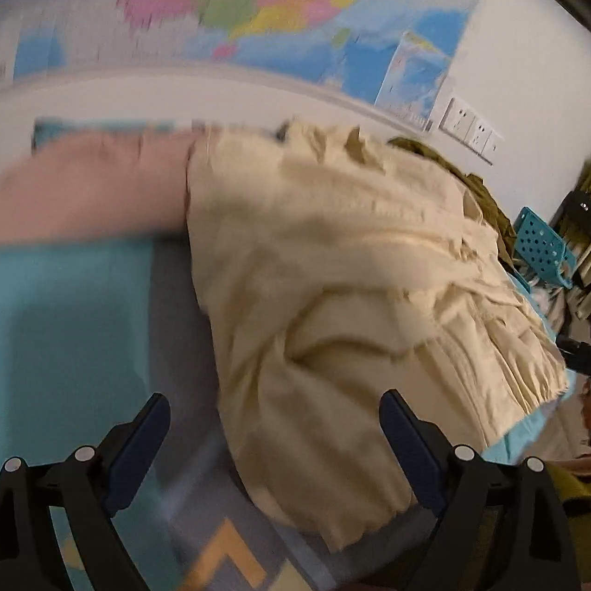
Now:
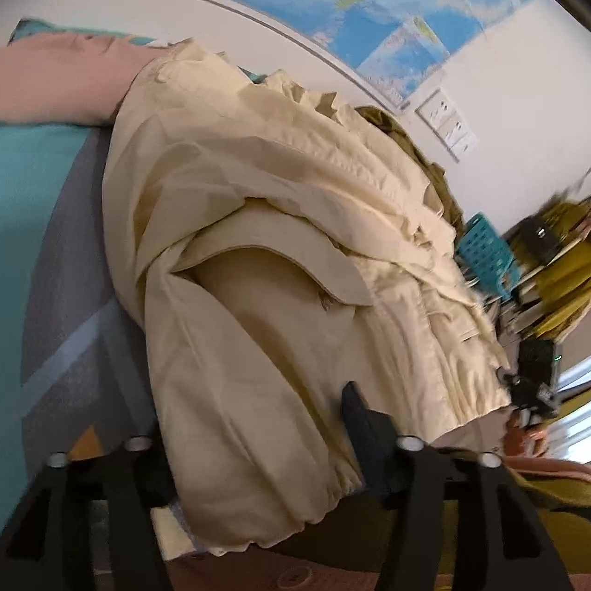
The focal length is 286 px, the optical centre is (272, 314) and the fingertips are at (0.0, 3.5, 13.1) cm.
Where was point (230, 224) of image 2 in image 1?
[311, 310]
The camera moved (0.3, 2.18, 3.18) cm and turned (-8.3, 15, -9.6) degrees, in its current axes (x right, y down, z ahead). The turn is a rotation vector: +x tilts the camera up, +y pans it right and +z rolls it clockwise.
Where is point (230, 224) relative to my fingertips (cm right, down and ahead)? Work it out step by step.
Same point in image 1: (311, 310)
Lens distortion: too large to triangulate
Depth by eye ≈ 11.8 cm
Right of the camera ≈ -1.8 cm
Down from the camera ≈ -3.9 cm
Offset = (right, down, depth) - fingertips = (-1.8, -3.9, 11.8) - (0.0, 3.5, 13.1) = (-1.8, -7.4, -1.3) cm
Would the fingertips close on that exact spot? no
